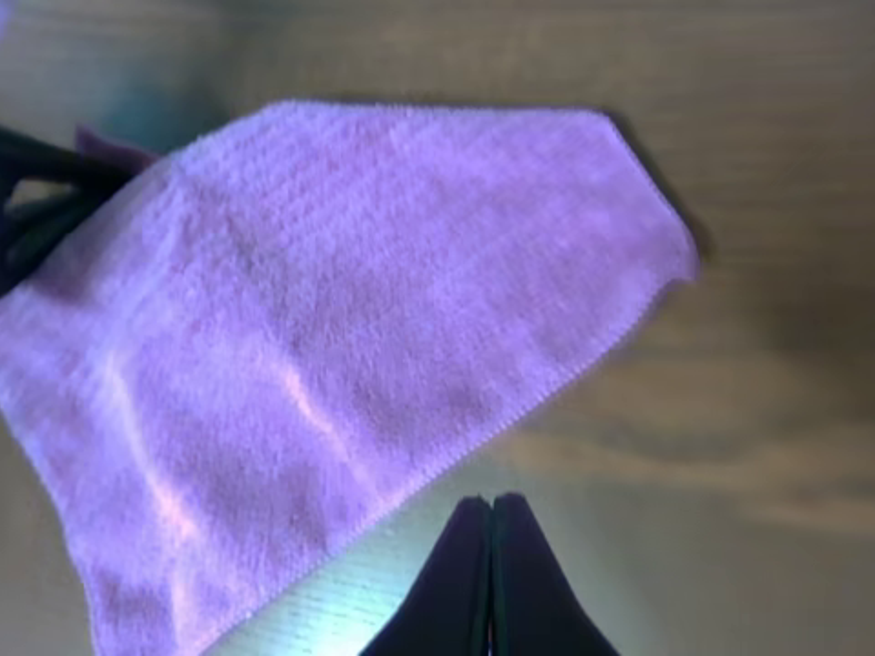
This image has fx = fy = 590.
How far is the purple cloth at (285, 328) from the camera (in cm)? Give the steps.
True size: about 28.2 cm
Edges: (53, 499), (582, 111)
Size in pixels = sqrt((582 - 53)^2 + (499 - 111)^2) = 656 px
Depth = focal length * true size / size in pixels = 590 * 28.2 / 656 = 25.4 cm
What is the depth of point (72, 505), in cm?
25.6
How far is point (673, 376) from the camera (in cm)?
20.9
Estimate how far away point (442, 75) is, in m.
0.256
